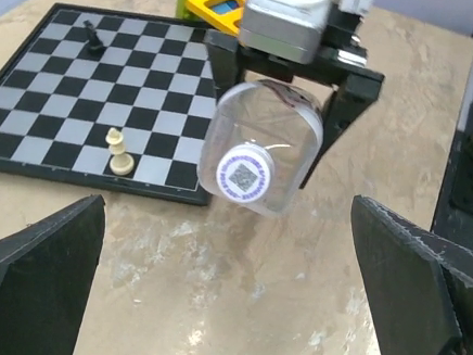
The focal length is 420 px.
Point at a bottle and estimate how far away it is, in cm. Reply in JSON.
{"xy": [270, 134], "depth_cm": 26.3}
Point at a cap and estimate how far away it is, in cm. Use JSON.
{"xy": [244, 174], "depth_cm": 22.4}
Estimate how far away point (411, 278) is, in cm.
9.5
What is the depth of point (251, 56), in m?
0.28
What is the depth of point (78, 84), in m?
0.55
